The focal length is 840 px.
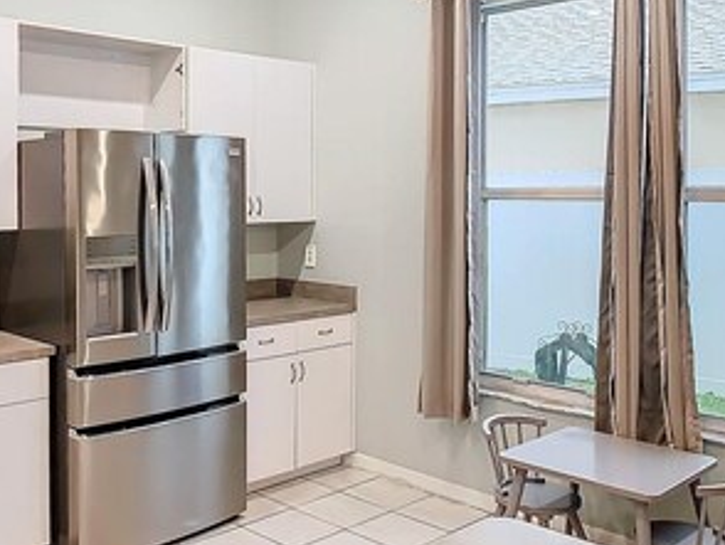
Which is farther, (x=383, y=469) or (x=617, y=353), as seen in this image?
(x=383, y=469)

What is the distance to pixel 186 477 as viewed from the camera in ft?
12.2

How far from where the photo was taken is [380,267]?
15.0 ft

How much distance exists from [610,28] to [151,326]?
7.77ft

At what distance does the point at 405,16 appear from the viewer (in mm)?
4363

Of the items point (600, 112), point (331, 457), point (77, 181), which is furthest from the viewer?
point (331, 457)

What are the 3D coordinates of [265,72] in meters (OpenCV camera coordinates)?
(-0.54, -1.09, 4.48)

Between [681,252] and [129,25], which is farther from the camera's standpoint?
[129,25]

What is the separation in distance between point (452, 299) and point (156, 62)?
6.34ft

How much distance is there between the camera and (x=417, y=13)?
4309 millimetres

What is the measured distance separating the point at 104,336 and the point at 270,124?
1.68 metres

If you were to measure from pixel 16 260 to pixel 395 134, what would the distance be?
6.70ft

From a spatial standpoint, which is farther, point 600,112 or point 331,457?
point 331,457

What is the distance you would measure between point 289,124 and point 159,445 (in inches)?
77.1

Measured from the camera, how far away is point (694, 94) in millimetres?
3582

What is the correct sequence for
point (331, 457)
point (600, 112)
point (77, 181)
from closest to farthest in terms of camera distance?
1. point (77, 181)
2. point (600, 112)
3. point (331, 457)

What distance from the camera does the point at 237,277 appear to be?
12.8ft

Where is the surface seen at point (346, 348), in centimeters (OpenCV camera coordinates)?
(-11, 42, 470)

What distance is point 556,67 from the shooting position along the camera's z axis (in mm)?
3989

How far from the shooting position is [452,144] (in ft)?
13.6

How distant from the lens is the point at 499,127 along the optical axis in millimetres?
4188

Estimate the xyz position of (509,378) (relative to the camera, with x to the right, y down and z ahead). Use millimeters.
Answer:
(682, 504, 4247)

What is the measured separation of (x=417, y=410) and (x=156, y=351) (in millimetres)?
1549
